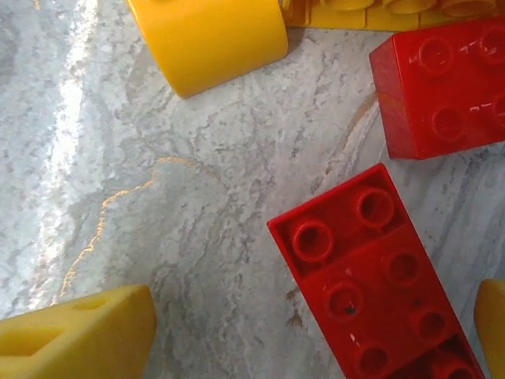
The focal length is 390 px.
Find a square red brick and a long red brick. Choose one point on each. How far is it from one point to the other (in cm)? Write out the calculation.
Square red brick: pixel (449, 89), depth ≈ 9.6 cm
Long red brick: pixel (374, 288), depth ≈ 9.3 cm
Offset across the image ≈ 5.2 cm
Depth offset = 9.6 - 9.3 = 0.3 cm
Distance = sqrt(offset across the image^2 + depth offset^2) = sqrt(5.2^2 + 0.3^2) = 5.2 cm
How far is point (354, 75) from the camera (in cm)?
11.2
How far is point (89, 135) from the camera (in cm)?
10.0
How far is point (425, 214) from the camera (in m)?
0.115
